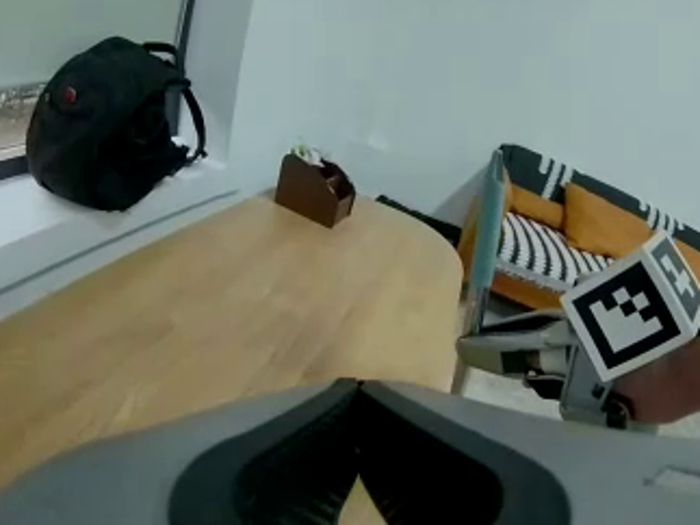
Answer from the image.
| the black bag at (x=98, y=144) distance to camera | 52.9 centimetres |
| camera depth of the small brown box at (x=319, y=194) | 68.9 centimetres |
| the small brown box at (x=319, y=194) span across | 11.4 centimetres |
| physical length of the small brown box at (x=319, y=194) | 17.4 centimetres |
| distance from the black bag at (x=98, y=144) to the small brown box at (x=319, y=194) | 45.4 centimetres |
